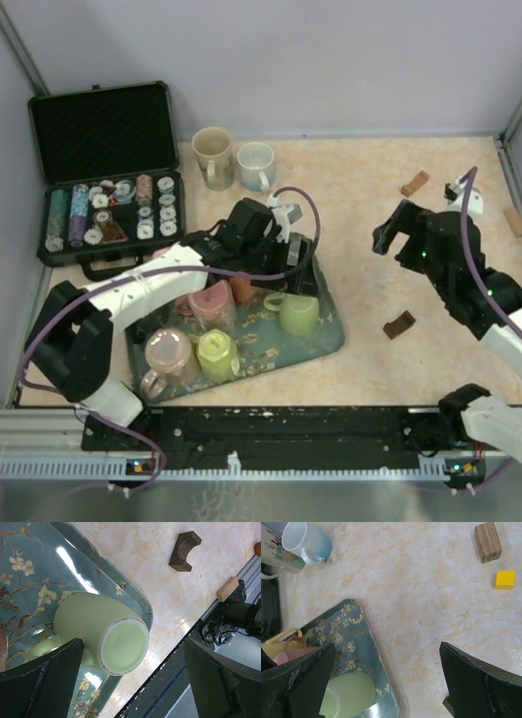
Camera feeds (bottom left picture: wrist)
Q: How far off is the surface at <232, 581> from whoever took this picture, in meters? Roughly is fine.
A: 0.43 meters.
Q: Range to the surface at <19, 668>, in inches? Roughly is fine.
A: 3 inches.
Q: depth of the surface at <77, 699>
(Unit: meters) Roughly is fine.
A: 0.26 meters.
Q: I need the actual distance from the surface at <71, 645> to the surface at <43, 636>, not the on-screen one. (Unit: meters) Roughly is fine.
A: 0.11 meters.
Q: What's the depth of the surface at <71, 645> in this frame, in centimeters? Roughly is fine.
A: 12 centimeters.
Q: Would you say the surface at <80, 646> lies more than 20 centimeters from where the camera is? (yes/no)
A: No.
